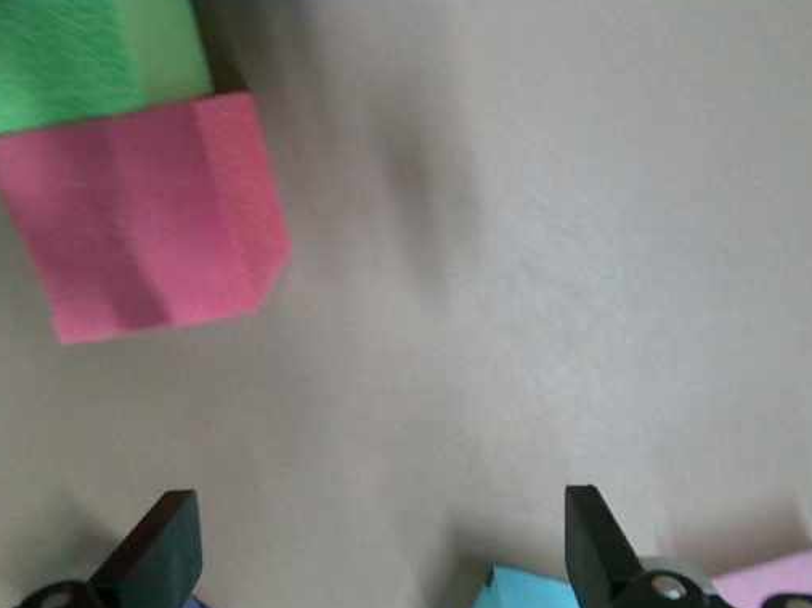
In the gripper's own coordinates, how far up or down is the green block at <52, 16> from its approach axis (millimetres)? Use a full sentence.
According to the wrist camera, the green block at <52, 16> sits relative to the claw's center line at 121 millimeters up.
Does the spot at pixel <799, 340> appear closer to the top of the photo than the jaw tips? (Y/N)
Y.
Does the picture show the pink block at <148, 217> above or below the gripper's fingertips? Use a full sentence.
In the picture, the pink block at <148, 217> is above the gripper's fingertips.
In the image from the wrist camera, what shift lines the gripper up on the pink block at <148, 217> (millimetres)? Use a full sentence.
Depth aside, aligning with the pink block at <148, 217> needs a move of 62 millimeters left and 73 millimeters up.
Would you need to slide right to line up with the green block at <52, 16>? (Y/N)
N.
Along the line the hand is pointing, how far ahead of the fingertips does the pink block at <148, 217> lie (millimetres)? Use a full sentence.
To be level with the pink block at <148, 217>, the gripper must still advance 8 millimeters.
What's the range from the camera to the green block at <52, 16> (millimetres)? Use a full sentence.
The green block at <52, 16> lies at roughly 145 millimeters from the camera.
